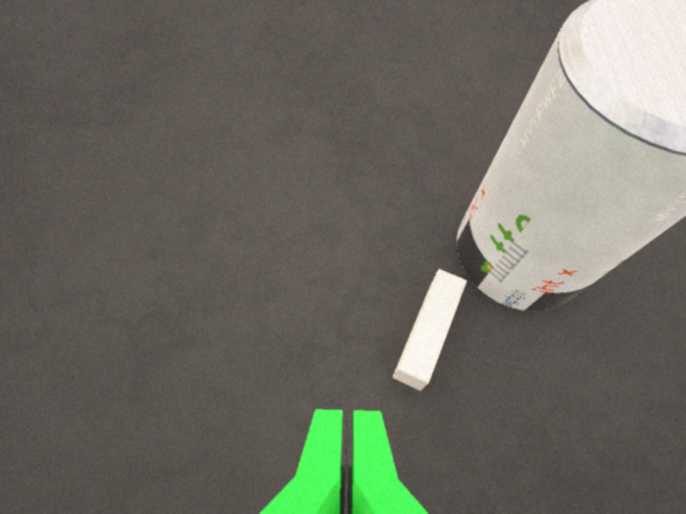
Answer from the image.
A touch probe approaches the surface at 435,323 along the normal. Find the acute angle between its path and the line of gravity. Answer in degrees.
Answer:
0
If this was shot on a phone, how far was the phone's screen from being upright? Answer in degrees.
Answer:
64
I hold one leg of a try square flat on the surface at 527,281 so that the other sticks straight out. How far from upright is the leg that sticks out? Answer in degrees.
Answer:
90
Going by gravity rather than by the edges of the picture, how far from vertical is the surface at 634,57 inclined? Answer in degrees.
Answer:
90
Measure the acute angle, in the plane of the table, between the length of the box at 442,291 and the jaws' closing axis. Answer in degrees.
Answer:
66
